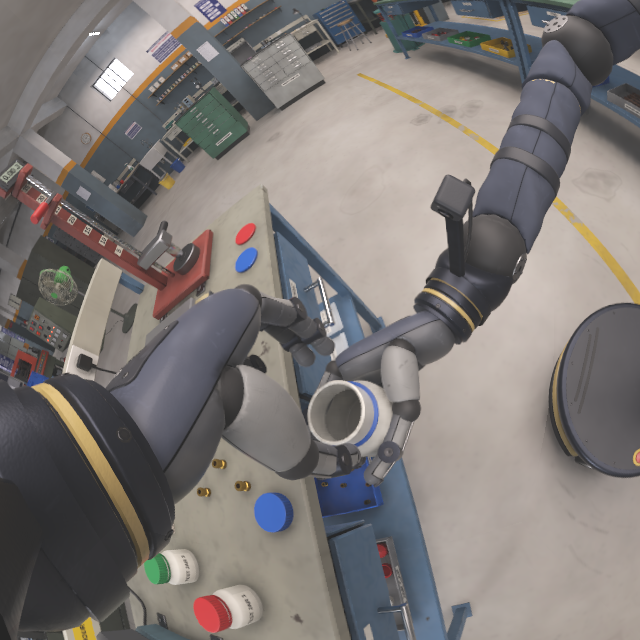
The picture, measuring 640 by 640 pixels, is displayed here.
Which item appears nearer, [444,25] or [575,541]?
[575,541]

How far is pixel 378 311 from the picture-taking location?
1.399 metres

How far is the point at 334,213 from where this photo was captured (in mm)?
1894

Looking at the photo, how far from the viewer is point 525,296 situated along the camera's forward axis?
1029mm

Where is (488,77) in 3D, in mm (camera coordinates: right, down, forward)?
(1477, -2125, 1702)

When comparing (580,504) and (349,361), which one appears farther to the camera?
(580,504)

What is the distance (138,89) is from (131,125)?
914 millimetres

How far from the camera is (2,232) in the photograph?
5.338 metres

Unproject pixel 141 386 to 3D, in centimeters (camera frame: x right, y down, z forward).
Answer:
(-5.1, 1.9, 7.3)

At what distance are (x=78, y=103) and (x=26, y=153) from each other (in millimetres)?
2099

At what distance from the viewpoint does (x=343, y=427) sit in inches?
10.35

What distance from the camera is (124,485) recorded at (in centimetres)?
4.9

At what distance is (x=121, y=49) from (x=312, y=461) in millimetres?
7807

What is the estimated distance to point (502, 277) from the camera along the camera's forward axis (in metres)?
0.214

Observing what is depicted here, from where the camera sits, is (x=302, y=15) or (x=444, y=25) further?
(x=302, y=15)

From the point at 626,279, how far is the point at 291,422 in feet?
4.799

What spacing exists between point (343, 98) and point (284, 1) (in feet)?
13.263

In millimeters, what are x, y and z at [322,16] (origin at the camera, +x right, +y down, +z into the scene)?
(49, -5893, 3647)

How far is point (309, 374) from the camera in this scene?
496 mm

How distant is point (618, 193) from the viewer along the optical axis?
0.862 meters

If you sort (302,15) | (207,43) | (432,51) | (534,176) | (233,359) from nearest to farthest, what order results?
(233,359) → (534,176) → (432,51) → (207,43) → (302,15)

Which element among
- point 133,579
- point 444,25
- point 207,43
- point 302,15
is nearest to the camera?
point 133,579

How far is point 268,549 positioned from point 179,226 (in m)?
4.109
